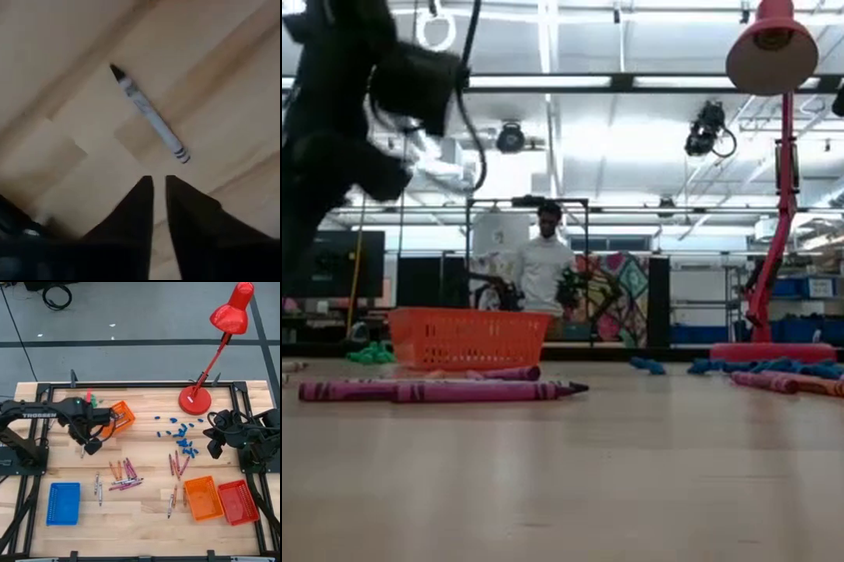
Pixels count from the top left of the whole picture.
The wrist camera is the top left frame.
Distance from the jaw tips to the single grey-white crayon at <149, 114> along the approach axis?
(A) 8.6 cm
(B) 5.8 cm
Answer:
A
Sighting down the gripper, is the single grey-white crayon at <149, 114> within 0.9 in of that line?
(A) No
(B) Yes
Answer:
B
